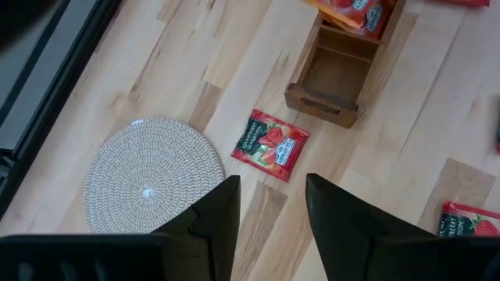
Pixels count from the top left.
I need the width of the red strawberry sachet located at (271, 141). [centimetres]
7 centimetres
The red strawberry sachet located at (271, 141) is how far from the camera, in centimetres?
30 centimetres
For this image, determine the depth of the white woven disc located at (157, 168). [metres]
0.32 metres
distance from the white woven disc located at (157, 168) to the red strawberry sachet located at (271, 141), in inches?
6 inches
